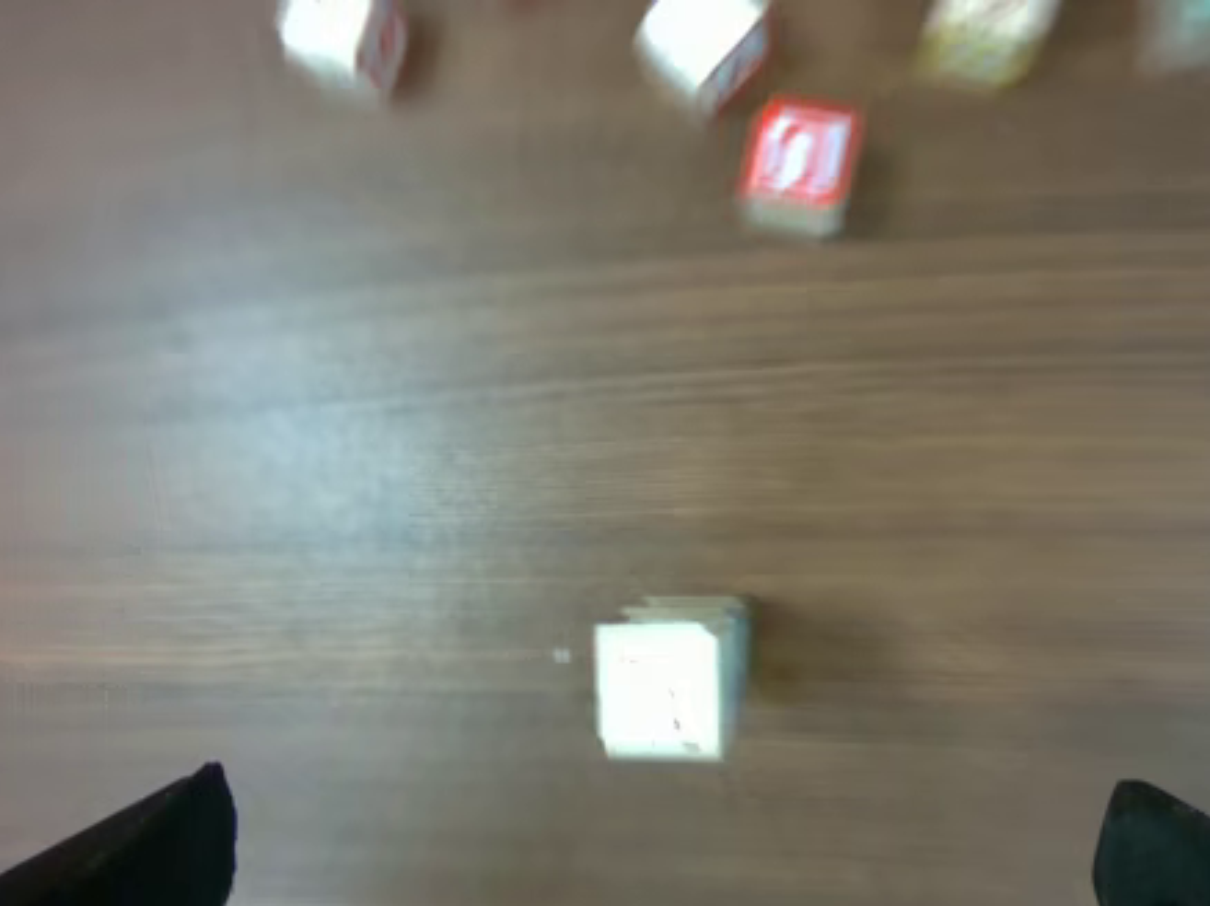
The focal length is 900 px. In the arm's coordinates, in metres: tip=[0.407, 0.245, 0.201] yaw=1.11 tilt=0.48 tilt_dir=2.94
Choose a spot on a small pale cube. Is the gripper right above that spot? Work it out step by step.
Small pale cube: at (678, 51)
Where the gripper would land: (745, 634)
Gap right in the picture ≈ -0.024 m
Gap up in the picture ≈ 0.188 m
Picture right, in the arm's axes = (cos(yaw), sin(yaw)) = (cos(1.11), sin(1.11)) = (0.445, 0.896)
Picture up, in the arm's axes = (-sin(yaw), cos(yaw)) = (-0.896, 0.445)
Move = gap right · picture right + gap up · picture up = -0.024 · (0.445, 0.896) + 0.188 · (-0.896, 0.445) = (-0.179, 0.062) m
Target = tip + move = (0.407, 0.245) + (-0.179, 0.062) = (0.228, 0.307) m
Length of the move = √((-0.179)² + 0.062²) = 0.189 m
Lined up (within 0.02 m)? 0.189 ≥ 0.02, so no
